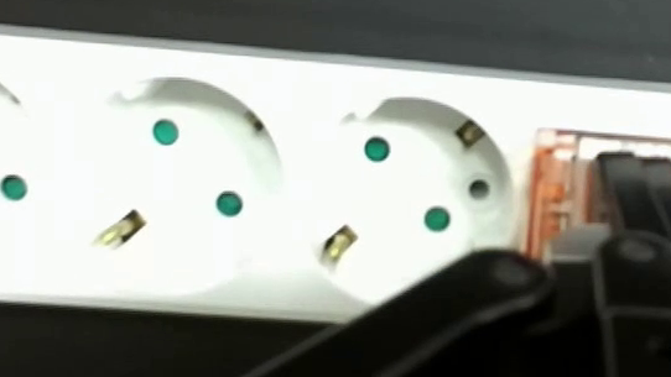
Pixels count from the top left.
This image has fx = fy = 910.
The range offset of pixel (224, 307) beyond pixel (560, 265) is 5.0 centimeters.
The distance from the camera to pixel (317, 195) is 18.0 centimeters.
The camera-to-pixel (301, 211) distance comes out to 18.0 centimeters.
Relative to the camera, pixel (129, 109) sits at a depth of 18.3 centimeters.
